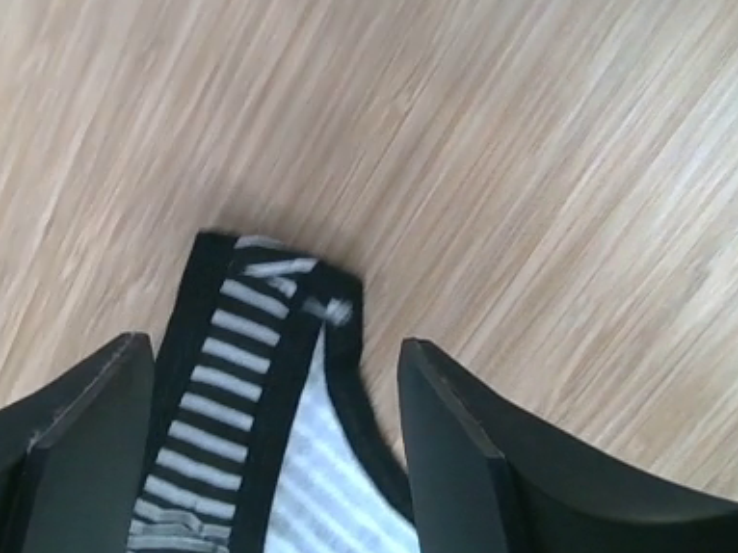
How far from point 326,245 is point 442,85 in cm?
5.6

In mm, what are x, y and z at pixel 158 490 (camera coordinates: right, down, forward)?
(-72, 74, 254)

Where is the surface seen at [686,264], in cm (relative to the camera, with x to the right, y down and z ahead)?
(8.2, -0.3, 20.5)

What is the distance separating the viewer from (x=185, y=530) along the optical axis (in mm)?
257

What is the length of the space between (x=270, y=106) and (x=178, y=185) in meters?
0.039

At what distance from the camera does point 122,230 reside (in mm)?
235

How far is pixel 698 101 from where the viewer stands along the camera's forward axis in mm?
195

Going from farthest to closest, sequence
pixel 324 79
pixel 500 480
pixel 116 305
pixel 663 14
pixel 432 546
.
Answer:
pixel 116 305
pixel 324 79
pixel 663 14
pixel 432 546
pixel 500 480

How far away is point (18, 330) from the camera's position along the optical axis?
0.253m

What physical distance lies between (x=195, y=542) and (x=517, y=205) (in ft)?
0.514

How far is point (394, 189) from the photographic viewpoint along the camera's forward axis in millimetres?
215

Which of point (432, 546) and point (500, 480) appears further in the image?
point (432, 546)

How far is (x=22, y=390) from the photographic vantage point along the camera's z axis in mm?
258

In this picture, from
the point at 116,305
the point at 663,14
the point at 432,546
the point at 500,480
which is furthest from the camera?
the point at 116,305

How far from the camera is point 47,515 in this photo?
0.082m

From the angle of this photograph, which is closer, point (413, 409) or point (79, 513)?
point (79, 513)

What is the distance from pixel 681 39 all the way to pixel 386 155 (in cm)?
7.8

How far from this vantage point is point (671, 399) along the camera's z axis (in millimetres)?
214

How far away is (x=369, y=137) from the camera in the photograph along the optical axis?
21.3 centimetres

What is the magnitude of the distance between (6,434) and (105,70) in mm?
164

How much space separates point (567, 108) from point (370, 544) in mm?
144

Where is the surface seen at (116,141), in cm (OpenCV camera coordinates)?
(-7.9, -4.2, 22.9)

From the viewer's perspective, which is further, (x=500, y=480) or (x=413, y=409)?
(x=413, y=409)
